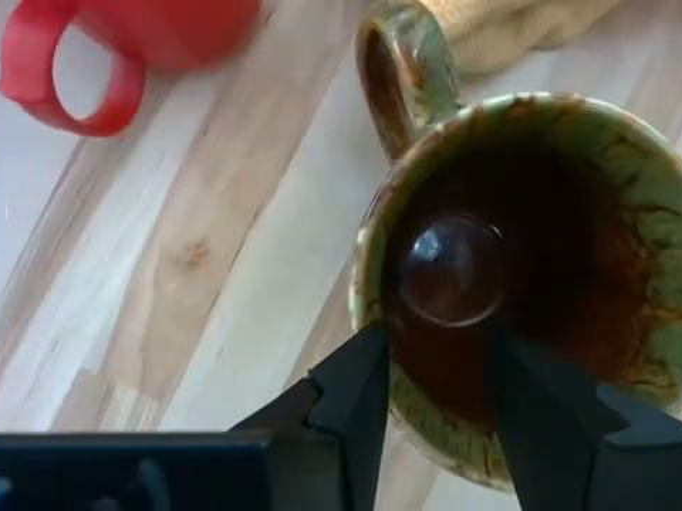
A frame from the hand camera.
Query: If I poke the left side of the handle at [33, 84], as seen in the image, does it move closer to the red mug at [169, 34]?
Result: Yes.
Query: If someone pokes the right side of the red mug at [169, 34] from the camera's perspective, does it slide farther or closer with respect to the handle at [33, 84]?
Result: Closer.
